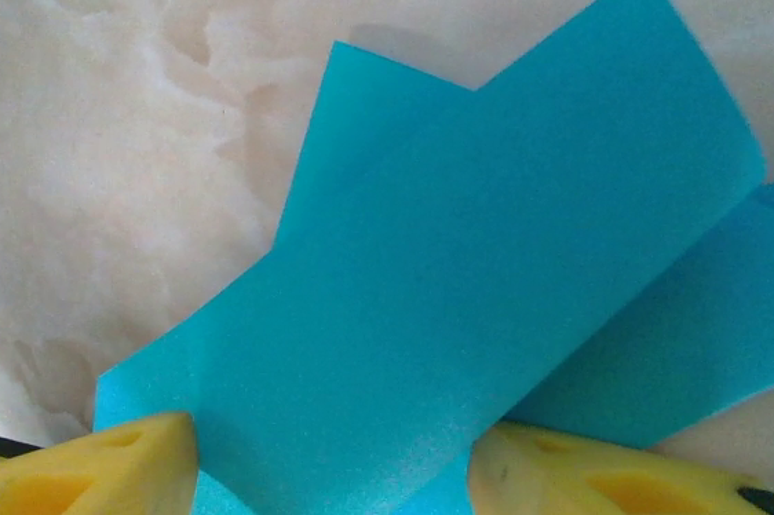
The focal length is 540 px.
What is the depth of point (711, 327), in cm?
7.1
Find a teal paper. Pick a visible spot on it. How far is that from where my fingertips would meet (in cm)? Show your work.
Where the fingertips would meet: pixel (357, 439), depth ≈ 9.3 cm
Teal paper: pixel (444, 291), depth ≈ 7.9 cm
Forward = object depth - fingertip depth = 7.9 - 9.3 = -1.4 cm
Right of the fingertips ≈ 1.2 cm
Down from the fingertips ≈ -2.7 cm
Total distance = √(forward² + right² + down²) = √((-1.4)² + 1.2² + (-2.7)²) = 3.3 cm
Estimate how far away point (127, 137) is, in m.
0.123
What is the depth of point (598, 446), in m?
0.076
